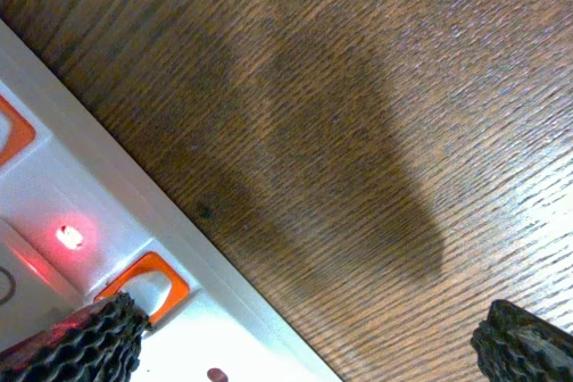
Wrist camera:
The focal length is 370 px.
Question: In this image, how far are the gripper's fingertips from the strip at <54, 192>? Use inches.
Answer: 2.8 inches

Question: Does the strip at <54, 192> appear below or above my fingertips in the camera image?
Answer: above

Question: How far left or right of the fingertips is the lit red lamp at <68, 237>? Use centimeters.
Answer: left 6.1 centimeters

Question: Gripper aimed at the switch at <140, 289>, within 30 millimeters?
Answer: no

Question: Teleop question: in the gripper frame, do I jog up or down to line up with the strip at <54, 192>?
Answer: up

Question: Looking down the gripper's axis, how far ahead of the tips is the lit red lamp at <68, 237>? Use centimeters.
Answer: 0.6 centimeters

